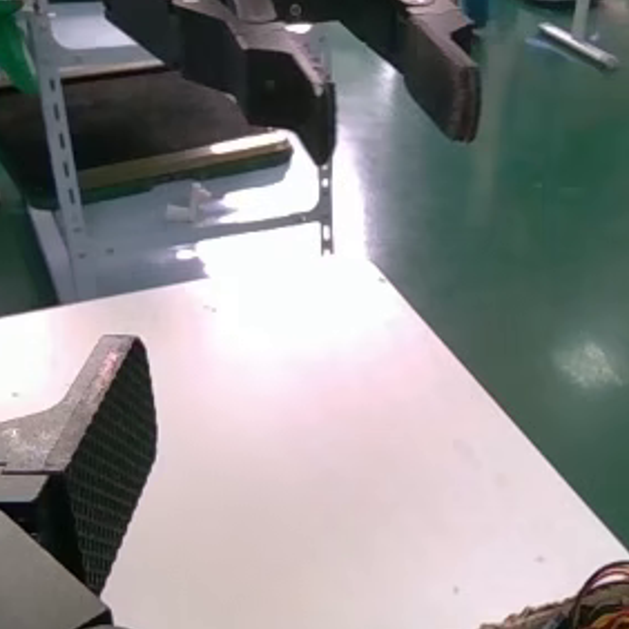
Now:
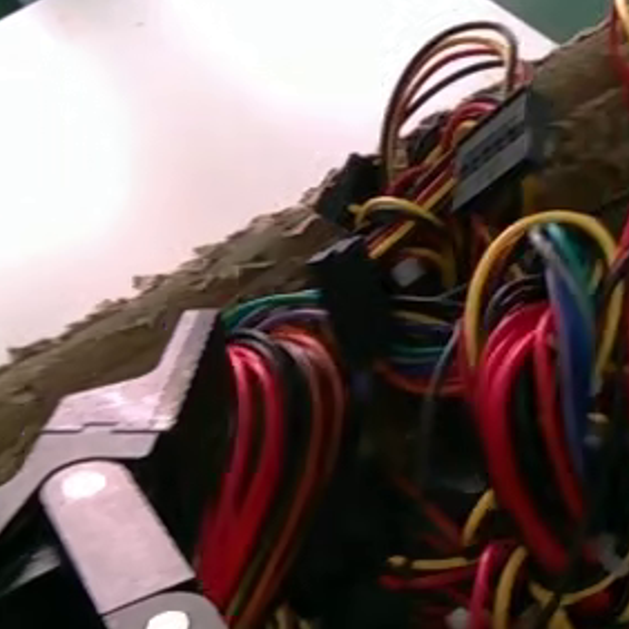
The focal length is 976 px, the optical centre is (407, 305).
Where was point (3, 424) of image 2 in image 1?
out of view
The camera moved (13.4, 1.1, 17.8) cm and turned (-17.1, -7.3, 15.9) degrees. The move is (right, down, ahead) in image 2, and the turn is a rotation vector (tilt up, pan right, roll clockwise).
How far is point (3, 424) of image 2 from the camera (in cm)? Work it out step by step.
Match in image 1: out of view, so can't triangulate
Depth by eye ≈ 21.5 cm
